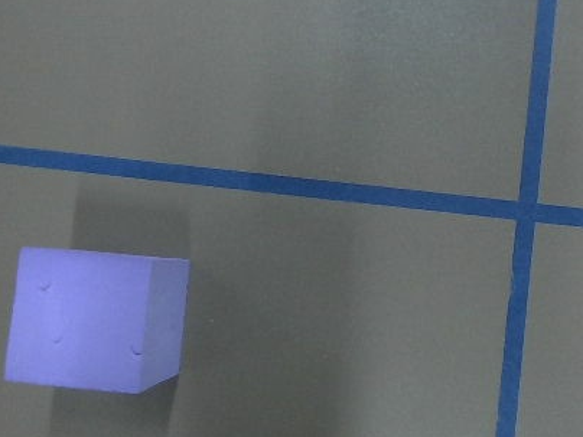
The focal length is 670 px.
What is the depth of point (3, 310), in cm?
35.8
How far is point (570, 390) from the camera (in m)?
0.35
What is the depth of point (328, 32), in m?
0.37
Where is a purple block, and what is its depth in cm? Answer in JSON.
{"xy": [95, 316], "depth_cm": 29.6}
